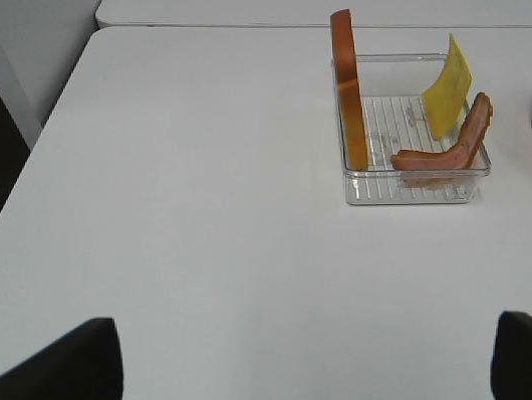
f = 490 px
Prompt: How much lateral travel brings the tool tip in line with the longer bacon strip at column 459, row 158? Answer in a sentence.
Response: The side offset from the fingertips to the longer bacon strip at column 459, row 158 works out to 6.2 inches to the right.

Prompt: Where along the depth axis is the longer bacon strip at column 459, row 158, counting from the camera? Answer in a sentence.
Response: The longer bacon strip at column 459, row 158 lies at roughly 19.4 inches from the camera.

